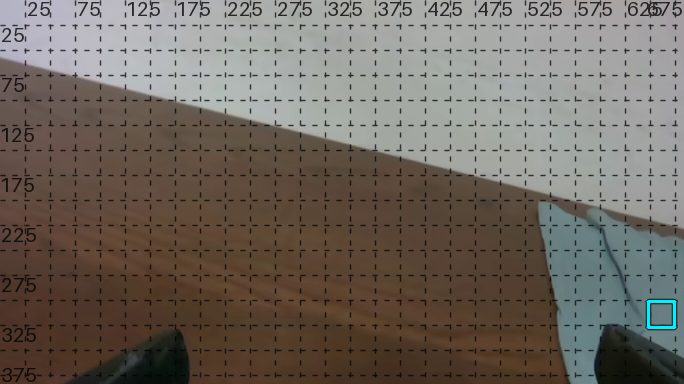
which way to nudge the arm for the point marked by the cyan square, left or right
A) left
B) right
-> B
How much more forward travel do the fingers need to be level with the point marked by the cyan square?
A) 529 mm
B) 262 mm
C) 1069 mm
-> B
